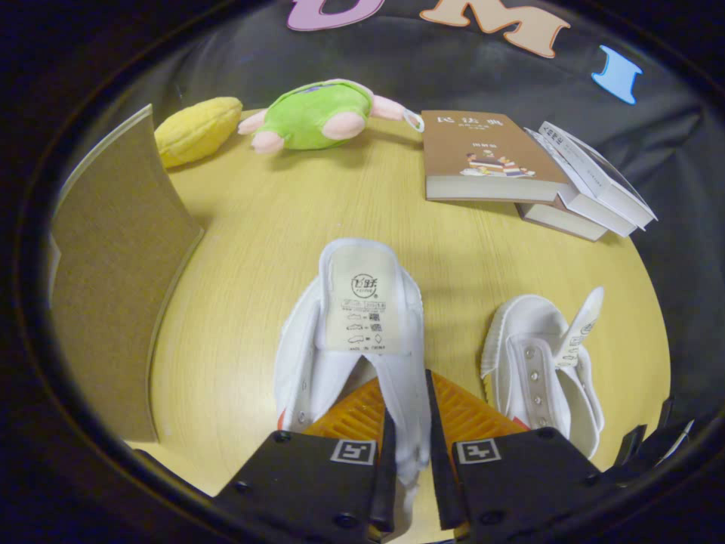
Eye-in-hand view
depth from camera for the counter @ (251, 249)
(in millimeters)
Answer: 218 mm
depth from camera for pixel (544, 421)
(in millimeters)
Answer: 86 mm
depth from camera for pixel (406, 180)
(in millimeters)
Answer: 276 mm
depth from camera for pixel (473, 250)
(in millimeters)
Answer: 233 mm
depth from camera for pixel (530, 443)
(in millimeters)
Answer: 48 mm
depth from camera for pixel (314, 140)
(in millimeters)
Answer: 249 mm
